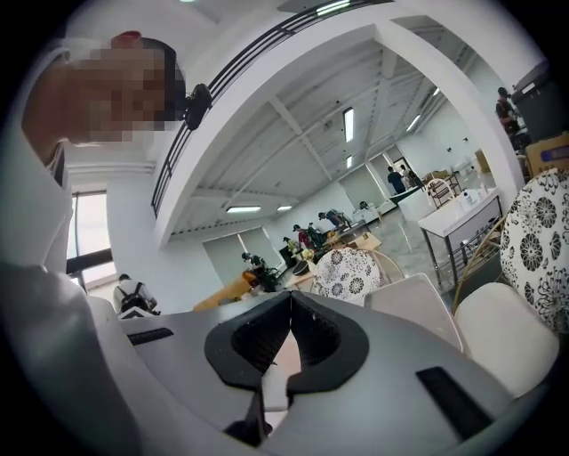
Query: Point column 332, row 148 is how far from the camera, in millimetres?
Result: 3385
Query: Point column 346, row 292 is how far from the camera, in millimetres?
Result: 743
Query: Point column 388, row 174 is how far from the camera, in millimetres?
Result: 4602
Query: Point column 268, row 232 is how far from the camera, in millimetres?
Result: 5768
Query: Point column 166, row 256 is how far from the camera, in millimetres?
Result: 2594
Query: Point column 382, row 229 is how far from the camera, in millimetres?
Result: 3979
